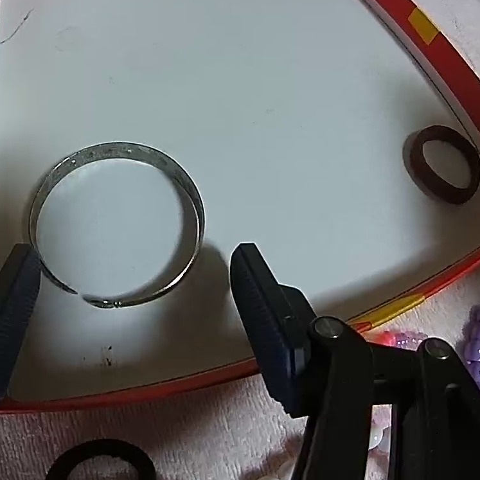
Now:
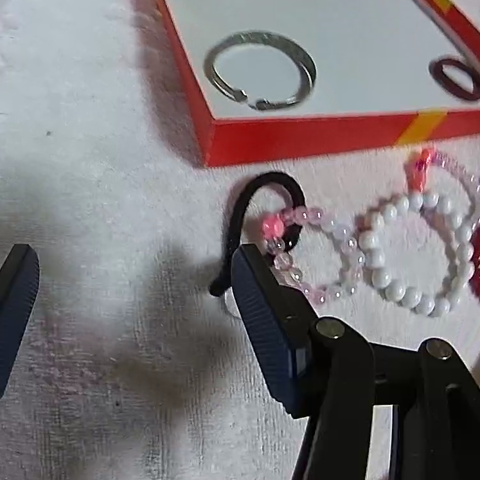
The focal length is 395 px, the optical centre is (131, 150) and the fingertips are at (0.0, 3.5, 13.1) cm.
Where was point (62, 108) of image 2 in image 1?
out of view
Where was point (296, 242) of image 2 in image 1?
out of view
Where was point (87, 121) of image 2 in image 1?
out of view
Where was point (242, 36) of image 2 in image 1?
[93, 151]
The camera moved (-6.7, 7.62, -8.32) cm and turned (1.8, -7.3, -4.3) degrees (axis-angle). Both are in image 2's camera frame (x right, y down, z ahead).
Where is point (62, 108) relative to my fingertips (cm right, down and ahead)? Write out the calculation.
Match in image 1: out of view, so can't triangulate
Depth ~ 22.1 cm
Right of the camera = (x - centre x) * depth / focal length = (62 - 131) * 22.1 / 395 = -3.9 cm
Down from the camera = (y - centre y) * depth / focal length = (108 - 150) * 22.1 / 395 = -2.3 cm
From the fingertips = (right, down, depth) - fingertips = (-3.9, -2.3, 22.1) - (0.0, 3.5, 13.1) = (-3.9, -5.8, 9.0) cm
Between the fingers? no
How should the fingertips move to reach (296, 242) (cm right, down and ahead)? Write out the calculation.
Match in image 1: out of view, so can't triangulate
Depth ~ 15.8 cm
Right of the camera ~ 7.2 cm
Down from the camera ~ 4.0 cm
From the fingertips = (right, down, depth) - fingertips = (7.2, 4.0, 15.8) - (0.0, 3.5, 13.1) = (7.2, 0.5, 2.7) cm
Between the fingers? no
